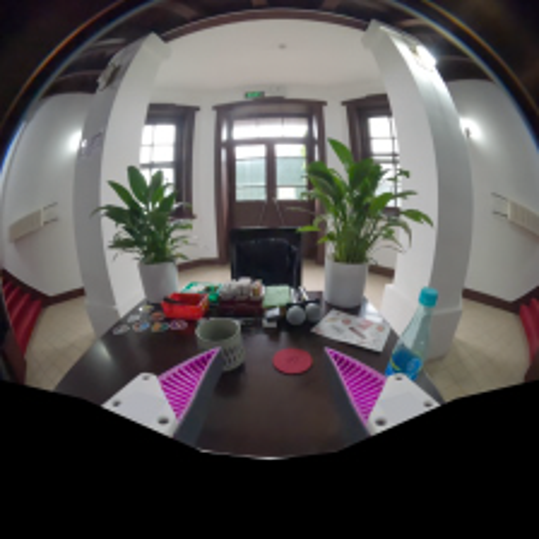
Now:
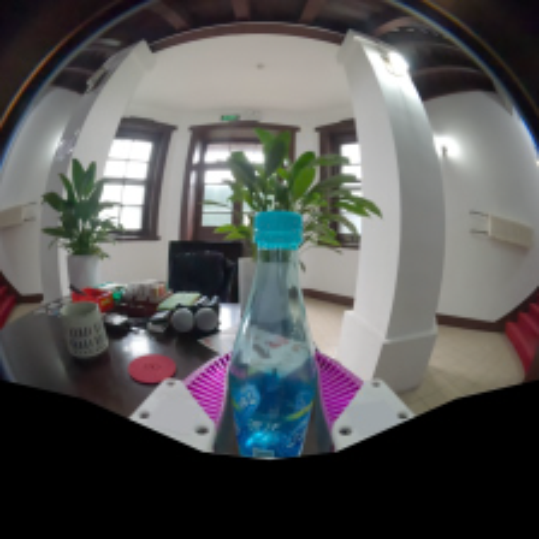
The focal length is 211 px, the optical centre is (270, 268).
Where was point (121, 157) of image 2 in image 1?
[145, 143]
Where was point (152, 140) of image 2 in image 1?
[175, 123]
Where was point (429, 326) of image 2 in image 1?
[456, 302]
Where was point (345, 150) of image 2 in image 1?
[373, 124]
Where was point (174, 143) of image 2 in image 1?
[199, 123]
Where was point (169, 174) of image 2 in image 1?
[198, 154]
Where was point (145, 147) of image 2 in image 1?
[168, 130]
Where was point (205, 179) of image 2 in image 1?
[235, 155]
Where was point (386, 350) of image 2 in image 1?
[423, 321]
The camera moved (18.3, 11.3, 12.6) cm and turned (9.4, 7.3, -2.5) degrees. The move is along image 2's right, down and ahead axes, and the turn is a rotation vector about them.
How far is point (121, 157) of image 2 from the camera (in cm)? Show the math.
In image 1: (145, 143)
Lens distortion: too large to triangulate
Depth by eye ~ 249.5 cm
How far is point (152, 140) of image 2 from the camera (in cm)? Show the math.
In image 1: (175, 123)
Lens distortion: too large to triangulate
Depth by eye ~ 285.4 cm
